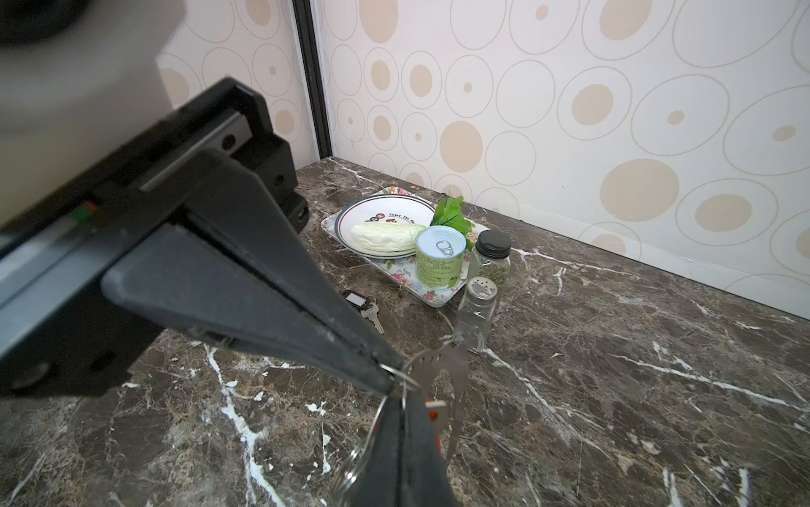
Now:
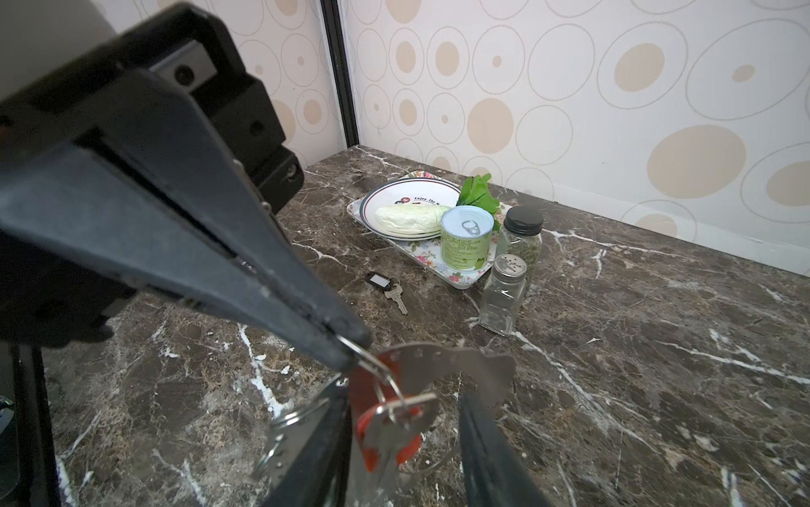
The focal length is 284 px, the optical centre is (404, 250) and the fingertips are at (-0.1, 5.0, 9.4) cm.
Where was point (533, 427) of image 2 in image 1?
[503, 442]
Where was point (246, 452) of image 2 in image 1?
[218, 488]
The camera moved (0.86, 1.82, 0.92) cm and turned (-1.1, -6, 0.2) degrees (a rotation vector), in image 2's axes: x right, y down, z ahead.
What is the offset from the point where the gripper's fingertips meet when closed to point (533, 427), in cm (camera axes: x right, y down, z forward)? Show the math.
In image 1: (503, 442)
Lens distortion: small, but non-square pixels can throw off triangulation
Depth by eye ≈ 26.6 cm
Right of the camera ≈ 12.0 cm
Down from the camera ≈ 15.6 cm
From the fingertips = (right, down, depth) − fingertips = (12.0, 15.6, 26.6) − (-0.1, 5.0, 9.4) = (12.1, 10.6, 17.2) cm
Is that point where the fingertips would close? no
